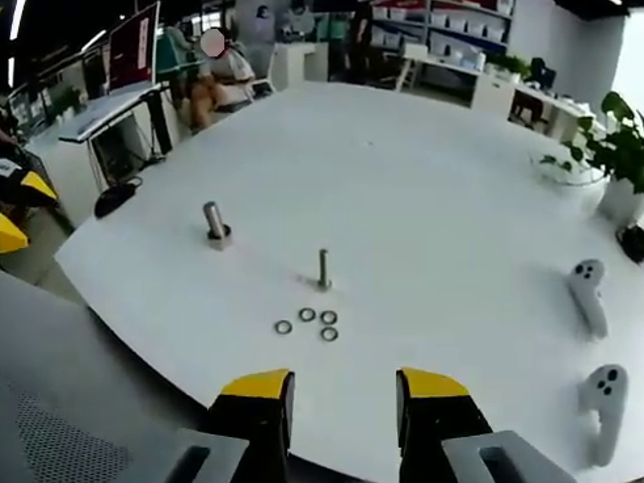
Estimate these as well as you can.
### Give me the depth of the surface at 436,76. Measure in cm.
I'd estimate 386.8 cm.

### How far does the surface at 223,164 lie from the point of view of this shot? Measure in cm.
Maybe 54.0 cm.

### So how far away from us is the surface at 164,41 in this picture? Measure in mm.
1272 mm.

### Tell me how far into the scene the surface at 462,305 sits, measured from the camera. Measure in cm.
The depth is 29.3 cm.

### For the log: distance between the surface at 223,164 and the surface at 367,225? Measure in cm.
Best guess: 33.7 cm.

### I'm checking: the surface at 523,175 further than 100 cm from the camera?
no

